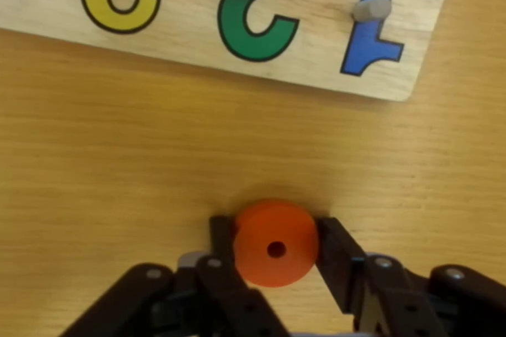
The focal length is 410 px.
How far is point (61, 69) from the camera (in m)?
0.15
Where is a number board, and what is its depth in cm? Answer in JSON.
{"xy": [188, 27], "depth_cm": 13.3}
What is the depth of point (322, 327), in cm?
18.7
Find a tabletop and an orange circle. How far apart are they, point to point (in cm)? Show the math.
Tabletop: at (66, 151), depth ≈ 15.6 cm
Orange circle: at (275, 235), depth ≈ 15.9 cm
Gap in the image plane ≈ 8.7 cm
Depth gap = 15.9 - 15.6 = 0.3 cm
Distance = √(gap in the image plane² + depth gap²) = √(8.7² + 0.3²) = 8.7 cm
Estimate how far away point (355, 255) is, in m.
0.13
